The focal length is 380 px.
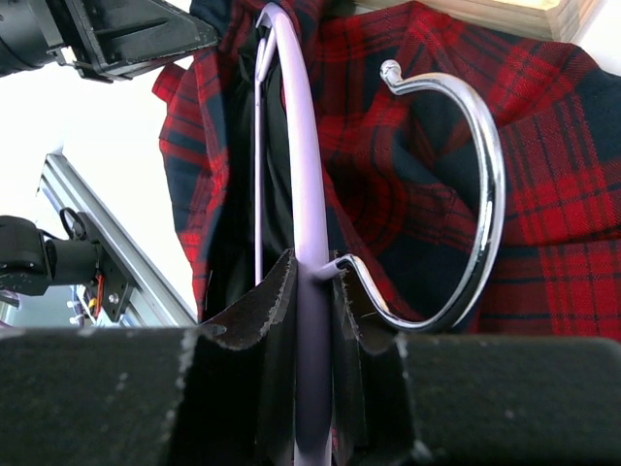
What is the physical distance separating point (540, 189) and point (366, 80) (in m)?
0.137

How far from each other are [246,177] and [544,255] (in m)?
0.200

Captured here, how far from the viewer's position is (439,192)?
199mm

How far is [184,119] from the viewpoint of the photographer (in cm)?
29.7

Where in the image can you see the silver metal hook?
(492, 194)

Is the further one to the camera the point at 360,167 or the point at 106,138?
the point at 106,138

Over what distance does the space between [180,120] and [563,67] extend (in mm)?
253

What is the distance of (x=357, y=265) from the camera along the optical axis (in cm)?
12.1

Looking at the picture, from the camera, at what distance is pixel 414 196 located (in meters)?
0.211

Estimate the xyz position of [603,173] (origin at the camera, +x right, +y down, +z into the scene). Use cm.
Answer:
(13.3, -2.2, 16.5)

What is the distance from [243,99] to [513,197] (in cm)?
19.6

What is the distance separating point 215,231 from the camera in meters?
0.284

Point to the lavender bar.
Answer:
(303, 194)

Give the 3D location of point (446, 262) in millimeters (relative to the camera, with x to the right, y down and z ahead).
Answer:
(77, 21, 205)

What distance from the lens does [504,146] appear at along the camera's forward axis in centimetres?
18.9

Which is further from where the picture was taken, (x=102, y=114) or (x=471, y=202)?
(x=102, y=114)

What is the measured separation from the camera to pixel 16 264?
43.4 centimetres

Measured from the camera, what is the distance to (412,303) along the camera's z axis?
21.6cm
